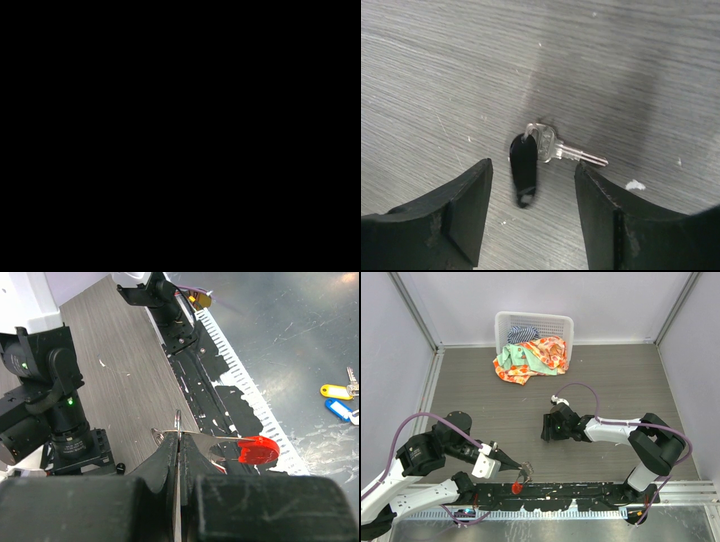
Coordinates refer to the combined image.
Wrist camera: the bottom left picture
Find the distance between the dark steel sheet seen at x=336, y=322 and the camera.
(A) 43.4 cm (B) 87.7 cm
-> (A) 43.4 cm
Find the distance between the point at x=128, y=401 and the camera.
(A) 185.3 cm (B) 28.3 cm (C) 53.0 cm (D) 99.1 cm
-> (C) 53.0 cm
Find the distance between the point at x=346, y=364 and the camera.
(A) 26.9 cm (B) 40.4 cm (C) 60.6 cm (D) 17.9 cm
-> (B) 40.4 cm
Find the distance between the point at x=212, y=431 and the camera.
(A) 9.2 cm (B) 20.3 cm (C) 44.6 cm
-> (C) 44.6 cm
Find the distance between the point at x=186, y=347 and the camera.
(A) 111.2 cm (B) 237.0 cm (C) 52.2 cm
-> (C) 52.2 cm
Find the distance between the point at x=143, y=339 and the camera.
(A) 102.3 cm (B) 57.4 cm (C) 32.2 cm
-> (B) 57.4 cm
